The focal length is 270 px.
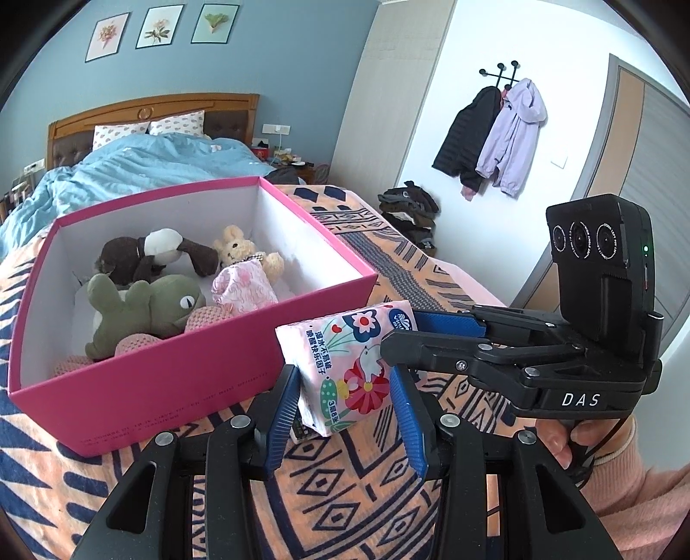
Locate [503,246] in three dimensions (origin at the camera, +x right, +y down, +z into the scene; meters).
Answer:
(0.889, -0.326, 1.289)

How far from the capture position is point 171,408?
14.9 cm

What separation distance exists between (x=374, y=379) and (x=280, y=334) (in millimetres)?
50

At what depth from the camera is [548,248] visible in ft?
3.513

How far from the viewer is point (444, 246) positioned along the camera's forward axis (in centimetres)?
162.0

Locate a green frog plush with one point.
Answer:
(150, 310)

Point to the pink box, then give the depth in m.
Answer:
(173, 370), 0.130 m

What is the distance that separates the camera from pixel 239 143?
135.8 centimetres

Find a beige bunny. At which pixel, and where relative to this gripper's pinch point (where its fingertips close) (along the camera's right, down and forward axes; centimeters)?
[242, 253], offset (-12.1, -9.3, 15.9)

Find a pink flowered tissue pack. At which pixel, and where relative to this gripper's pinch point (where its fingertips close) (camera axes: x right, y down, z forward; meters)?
(345, 365), offset (0.000, -0.007, -0.013)

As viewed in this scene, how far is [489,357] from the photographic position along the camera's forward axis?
9.7 cm

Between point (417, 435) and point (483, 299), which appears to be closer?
point (417, 435)

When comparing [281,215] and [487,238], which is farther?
[487,238]

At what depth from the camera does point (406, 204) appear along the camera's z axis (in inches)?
59.62

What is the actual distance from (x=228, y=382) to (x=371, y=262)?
0.310 metres

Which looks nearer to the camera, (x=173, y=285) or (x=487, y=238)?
(x=173, y=285)

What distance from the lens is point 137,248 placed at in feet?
0.726

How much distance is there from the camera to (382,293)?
0.375 meters

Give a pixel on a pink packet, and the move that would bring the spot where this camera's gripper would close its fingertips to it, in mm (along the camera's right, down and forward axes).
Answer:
(246, 288), offset (-90, -49, 99)

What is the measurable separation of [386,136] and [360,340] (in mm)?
2082

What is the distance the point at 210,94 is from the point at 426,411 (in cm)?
222.0

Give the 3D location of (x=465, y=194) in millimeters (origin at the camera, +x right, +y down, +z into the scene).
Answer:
(713, -658, 1382)
